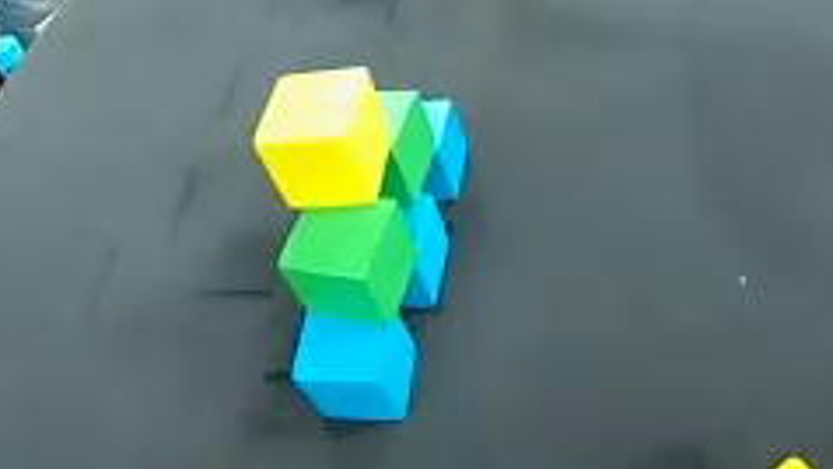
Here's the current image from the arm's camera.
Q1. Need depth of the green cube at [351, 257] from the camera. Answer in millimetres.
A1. 214 millimetres.

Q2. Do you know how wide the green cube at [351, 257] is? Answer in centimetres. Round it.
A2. 4 centimetres.

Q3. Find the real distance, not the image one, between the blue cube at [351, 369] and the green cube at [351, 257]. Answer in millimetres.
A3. 36 millimetres.

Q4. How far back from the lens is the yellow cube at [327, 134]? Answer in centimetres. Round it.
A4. 20 centimetres.

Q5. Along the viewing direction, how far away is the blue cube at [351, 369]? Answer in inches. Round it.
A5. 9 inches.

